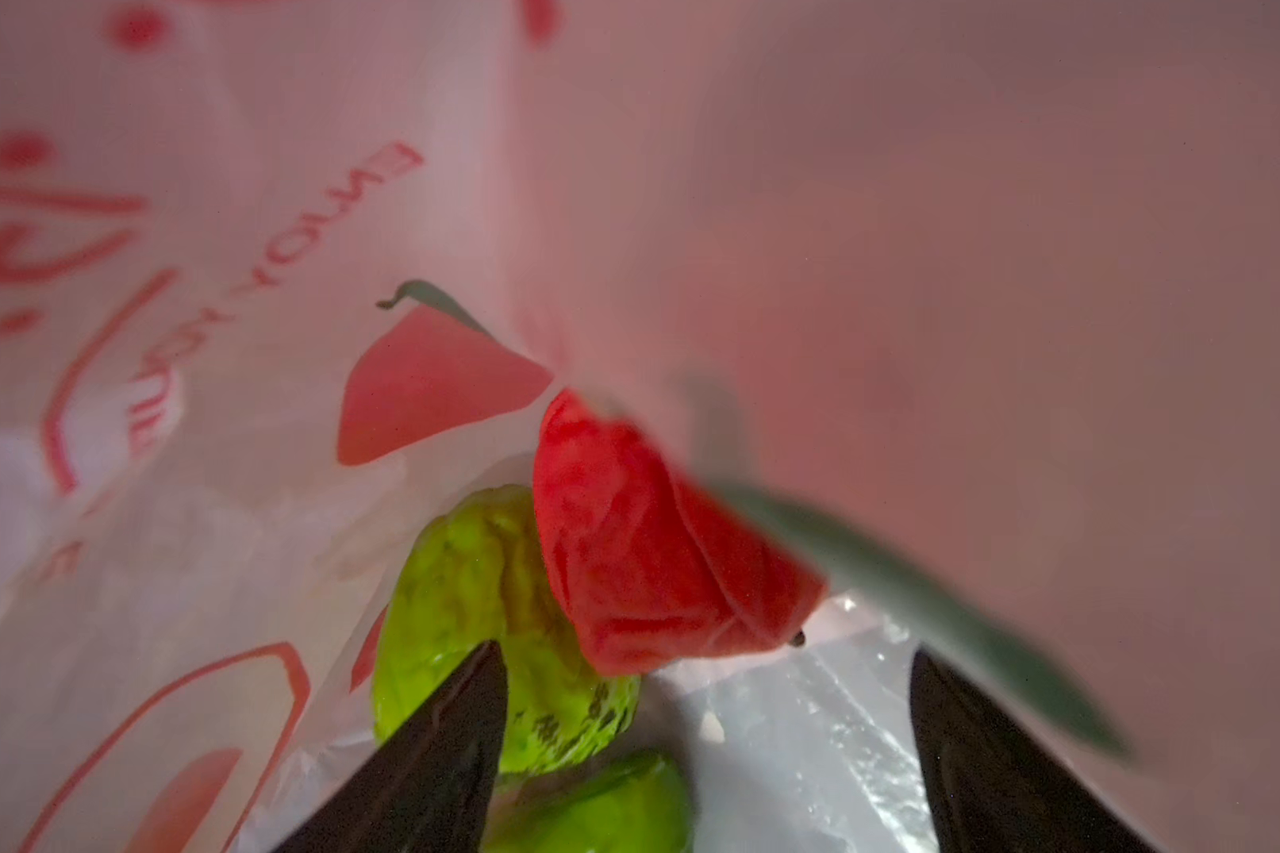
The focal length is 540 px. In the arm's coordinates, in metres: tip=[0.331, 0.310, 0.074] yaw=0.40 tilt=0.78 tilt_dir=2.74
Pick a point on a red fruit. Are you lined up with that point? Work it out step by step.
Red fruit: pixel (672, 583)
Where the gripper would land if lowered vertically: (728, 647)
Error right in the picture ≈ -0.007 m
Error up in the picture ≈ 0.013 m
Picture right, in the arm's axes = (cos(yaw), sin(yaw)) = (cos(0.40), sin(0.40)) = (0.921, 0.389)
Picture up, in the arm's axes = (-sin(yaw), cos(yaw)) = (-0.389, 0.921)
Move = error right × picture right + error up × picture up = -0.007 × (0.921, 0.389) + 0.013 × (-0.389, 0.921) = (-0.012, 0.009) m
Goal = tip + move = (0.331, 0.310) + (-0.012, 0.009) = (0.319, 0.319) m
Length of the move = √((-0.012)² + 0.009²) = 0.015 m
Lined up (within 0.02 m)? 0.015 < 0.02, so yes
